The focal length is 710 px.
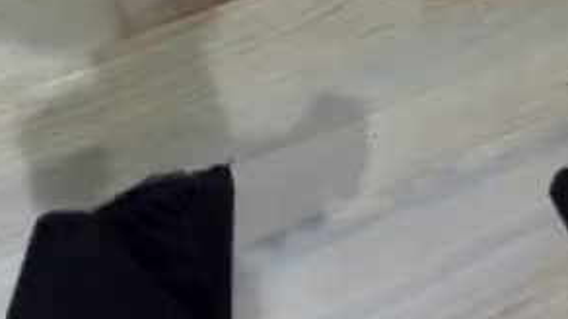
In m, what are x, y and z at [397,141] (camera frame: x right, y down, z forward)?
(0.070, -0.012, 0.447)

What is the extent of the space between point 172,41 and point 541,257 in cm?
28.5

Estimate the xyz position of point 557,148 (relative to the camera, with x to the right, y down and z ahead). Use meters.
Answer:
(0.180, -0.007, 0.482)

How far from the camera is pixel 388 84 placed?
1.443ft

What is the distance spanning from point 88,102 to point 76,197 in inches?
2.13

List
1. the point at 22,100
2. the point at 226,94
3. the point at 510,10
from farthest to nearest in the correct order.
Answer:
the point at 510,10, the point at 226,94, the point at 22,100

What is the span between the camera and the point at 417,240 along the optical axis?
459 mm

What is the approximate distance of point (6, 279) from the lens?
0.386 meters

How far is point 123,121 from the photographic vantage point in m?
0.394

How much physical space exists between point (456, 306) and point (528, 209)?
0.080 m

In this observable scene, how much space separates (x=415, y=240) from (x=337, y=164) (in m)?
0.073

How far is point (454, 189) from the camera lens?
463mm

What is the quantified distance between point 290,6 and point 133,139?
4.74 inches

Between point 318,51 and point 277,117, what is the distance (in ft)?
0.153

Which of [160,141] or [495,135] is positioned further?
[495,135]

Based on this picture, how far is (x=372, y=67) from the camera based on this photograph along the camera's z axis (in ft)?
1.428

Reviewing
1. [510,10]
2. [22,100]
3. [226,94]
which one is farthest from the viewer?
[510,10]

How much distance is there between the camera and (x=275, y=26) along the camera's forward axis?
41.3 cm

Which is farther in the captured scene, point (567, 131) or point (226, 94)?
point (567, 131)

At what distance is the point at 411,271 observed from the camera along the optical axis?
0.461 meters

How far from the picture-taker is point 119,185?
398 mm

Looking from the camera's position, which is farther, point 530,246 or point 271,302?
point 530,246

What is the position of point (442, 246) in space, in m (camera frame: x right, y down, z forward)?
(0.101, 0.055, 0.466)
